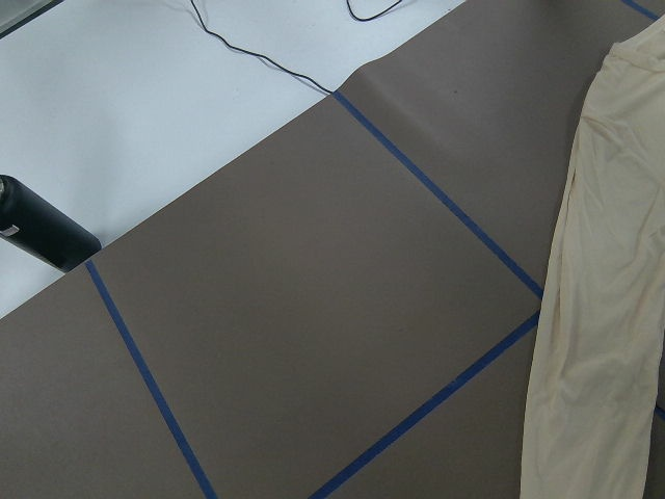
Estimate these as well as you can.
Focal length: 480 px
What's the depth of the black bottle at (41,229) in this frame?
Approx. 635mm.
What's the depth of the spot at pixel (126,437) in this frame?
Approx. 527mm.
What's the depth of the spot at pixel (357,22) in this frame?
Approx. 869mm.
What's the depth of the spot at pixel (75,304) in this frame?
Approx. 603mm.
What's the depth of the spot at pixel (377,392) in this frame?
Approx. 507mm.
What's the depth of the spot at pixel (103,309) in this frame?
Approx. 595mm.
